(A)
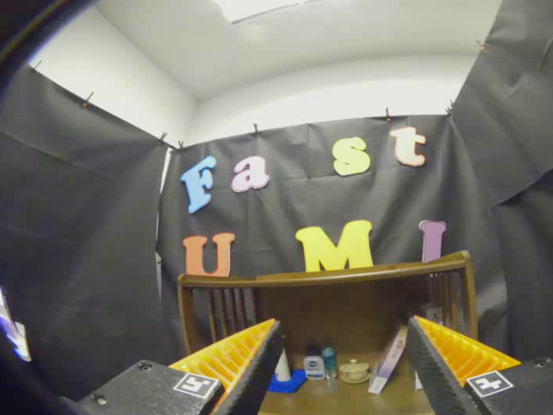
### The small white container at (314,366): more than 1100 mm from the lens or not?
Nope.

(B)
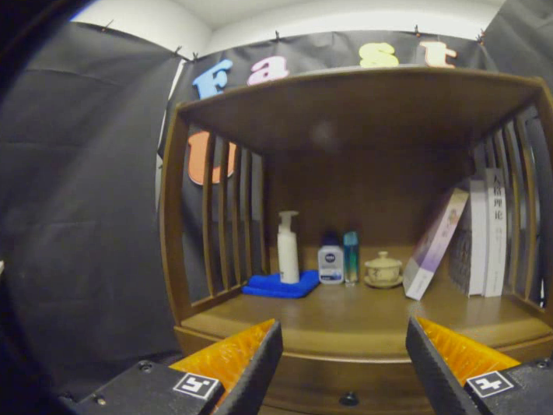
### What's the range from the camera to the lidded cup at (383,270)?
Approximately 466 mm.

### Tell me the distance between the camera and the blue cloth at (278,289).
Approximately 485 mm.

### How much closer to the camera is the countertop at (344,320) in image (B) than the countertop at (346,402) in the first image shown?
78 mm.

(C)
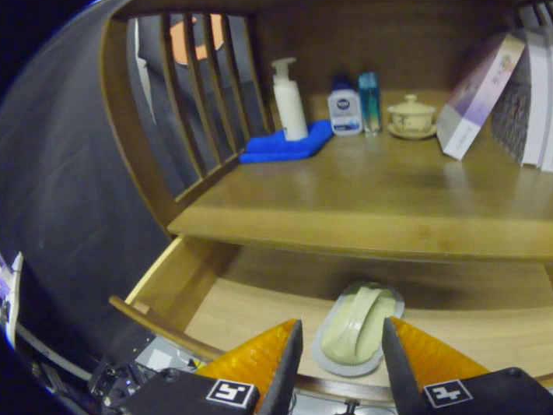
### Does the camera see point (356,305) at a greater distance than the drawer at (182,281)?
Nope.

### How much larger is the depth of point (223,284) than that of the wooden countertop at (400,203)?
Approximately 132 mm.

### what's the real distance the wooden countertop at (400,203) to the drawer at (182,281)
Approximately 289 mm.

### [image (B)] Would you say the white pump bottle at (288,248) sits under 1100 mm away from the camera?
Yep.

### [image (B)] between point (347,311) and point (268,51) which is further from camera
Point (268,51).

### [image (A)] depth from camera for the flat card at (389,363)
Approximately 429 mm.

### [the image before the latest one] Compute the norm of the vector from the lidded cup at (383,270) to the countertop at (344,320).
Approximately 184 mm.

